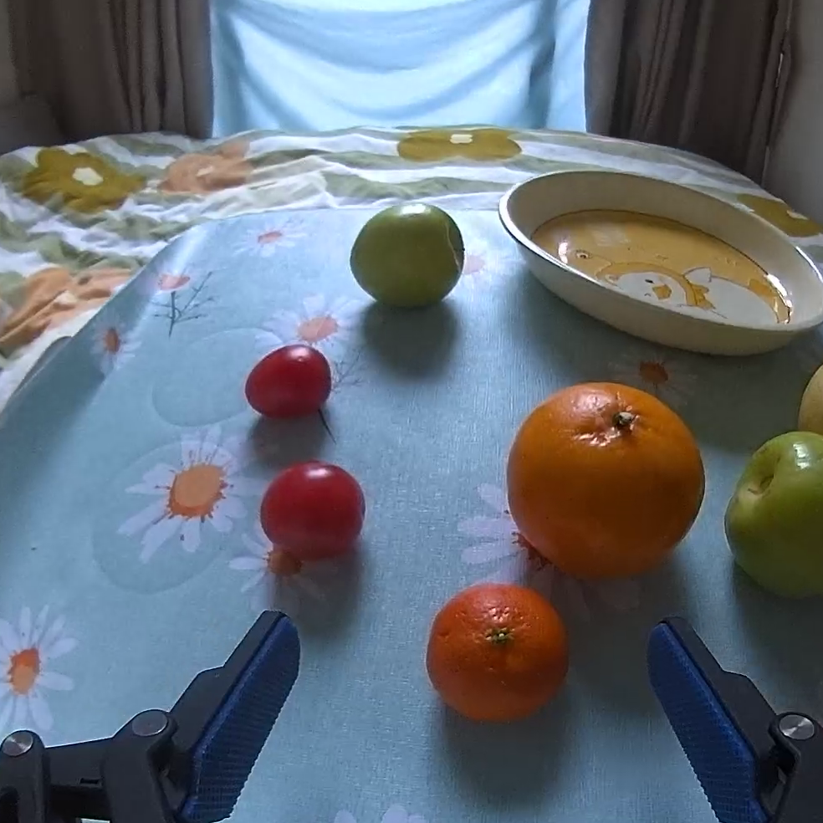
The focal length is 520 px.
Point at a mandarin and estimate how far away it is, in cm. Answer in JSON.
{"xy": [606, 482], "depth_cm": 13.0}
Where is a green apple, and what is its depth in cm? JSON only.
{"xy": [802, 523], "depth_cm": 12.9}
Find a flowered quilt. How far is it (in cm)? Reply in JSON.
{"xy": [142, 191], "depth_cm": 82.7}
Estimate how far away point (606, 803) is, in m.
0.115
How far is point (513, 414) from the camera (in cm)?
20.4
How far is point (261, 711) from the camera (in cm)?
8.7
